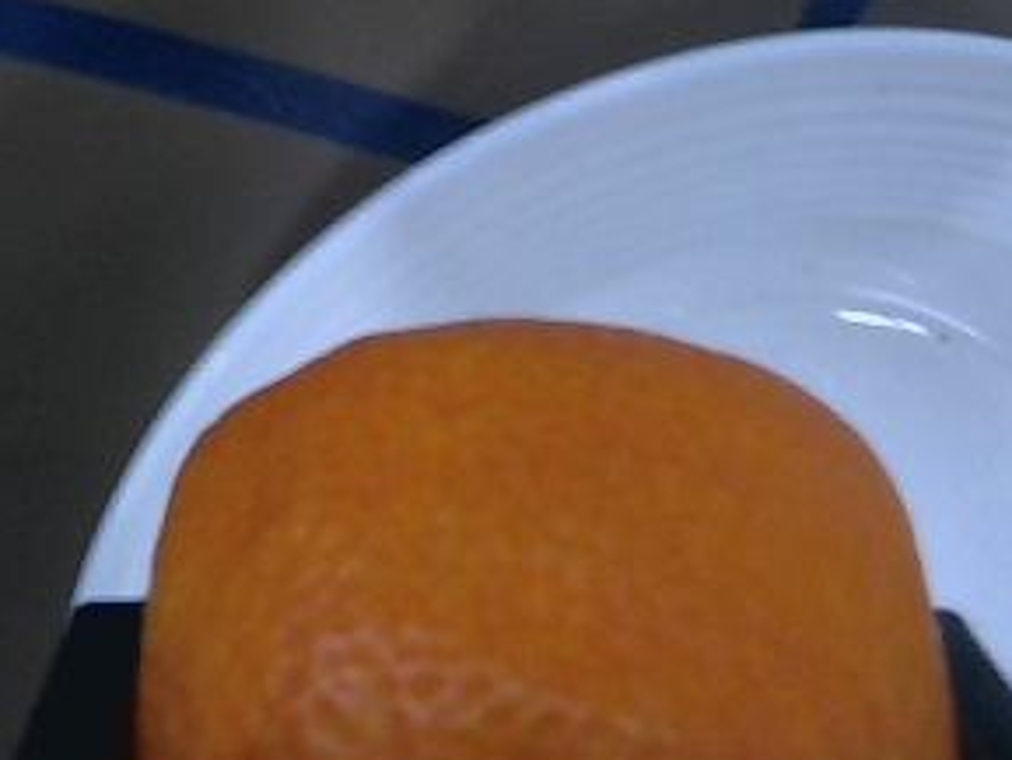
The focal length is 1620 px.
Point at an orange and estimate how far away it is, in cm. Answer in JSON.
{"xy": [544, 667], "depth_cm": 11.7}
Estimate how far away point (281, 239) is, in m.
0.25
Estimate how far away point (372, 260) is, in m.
0.22
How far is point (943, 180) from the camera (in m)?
0.23
